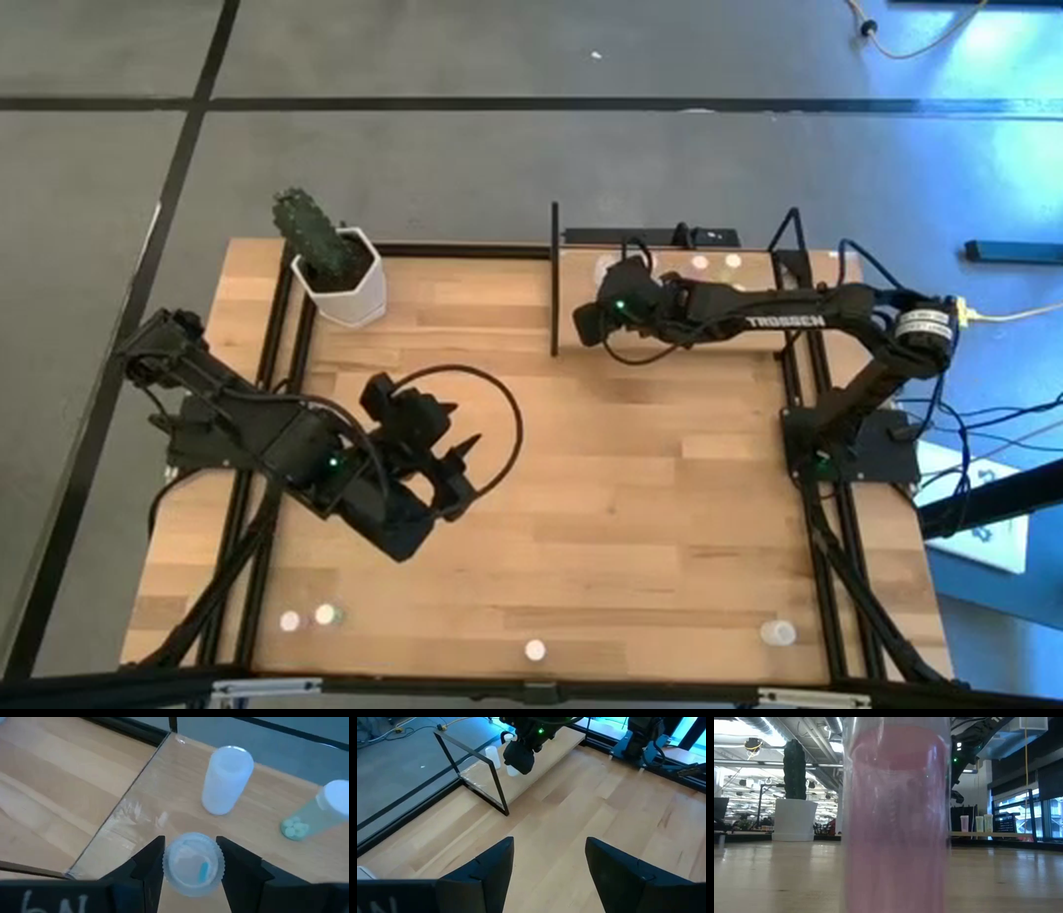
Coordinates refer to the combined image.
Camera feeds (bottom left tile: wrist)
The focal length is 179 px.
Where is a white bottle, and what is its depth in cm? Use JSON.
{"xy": [226, 779], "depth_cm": 13.0}
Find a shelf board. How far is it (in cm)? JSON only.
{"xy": [262, 831], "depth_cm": 16.6}
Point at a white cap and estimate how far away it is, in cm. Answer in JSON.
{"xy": [337, 796], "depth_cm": 11.2}
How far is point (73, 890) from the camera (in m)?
0.035
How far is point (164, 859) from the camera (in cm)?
9.1
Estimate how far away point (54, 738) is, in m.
0.295
